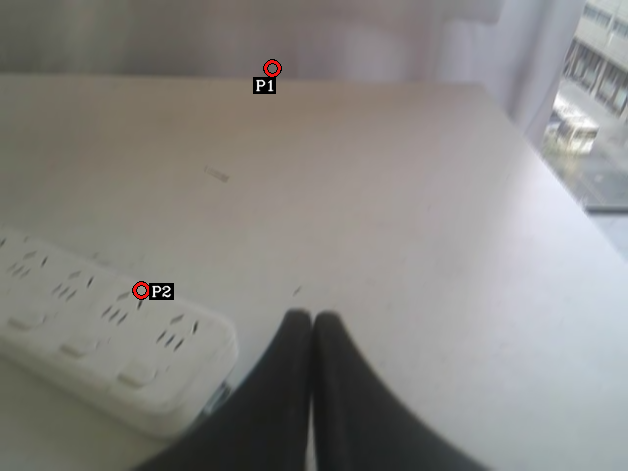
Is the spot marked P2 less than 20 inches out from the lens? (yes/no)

Yes.

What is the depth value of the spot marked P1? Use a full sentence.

The spot marked P1 lies at roughly 25.8 inches from the camera.

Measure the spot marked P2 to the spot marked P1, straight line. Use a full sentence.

Measured in 3D, the distance from the spot marked P2 to the spot marked P1 is 18.2 inches.

